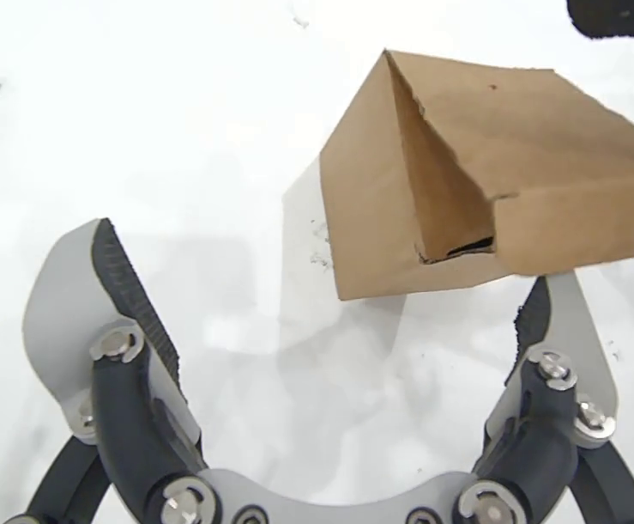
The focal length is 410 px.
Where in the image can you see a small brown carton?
(488, 191)

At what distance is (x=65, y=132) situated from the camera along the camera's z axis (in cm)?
18.3

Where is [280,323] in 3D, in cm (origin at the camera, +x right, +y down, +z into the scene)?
(-1.7, 2.8, 19.0)

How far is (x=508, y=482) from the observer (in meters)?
0.059

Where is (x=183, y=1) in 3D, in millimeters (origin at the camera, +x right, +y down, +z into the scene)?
(-73, -142, 216)

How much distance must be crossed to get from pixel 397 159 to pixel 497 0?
0.256 meters

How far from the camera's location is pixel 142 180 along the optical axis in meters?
0.187

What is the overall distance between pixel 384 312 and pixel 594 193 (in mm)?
119

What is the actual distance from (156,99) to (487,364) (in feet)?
0.707

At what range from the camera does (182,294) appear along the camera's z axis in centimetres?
18.1

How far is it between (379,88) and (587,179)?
0.247 ft

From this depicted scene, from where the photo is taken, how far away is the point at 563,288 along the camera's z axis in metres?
0.098

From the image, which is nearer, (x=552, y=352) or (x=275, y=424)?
(x=552, y=352)

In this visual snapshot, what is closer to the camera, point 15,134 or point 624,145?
point 624,145

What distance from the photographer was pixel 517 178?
0.329 feet

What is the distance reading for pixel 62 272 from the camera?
0.255 feet

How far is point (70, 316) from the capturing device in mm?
75

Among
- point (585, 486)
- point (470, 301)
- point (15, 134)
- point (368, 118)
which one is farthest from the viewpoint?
point (470, 301)
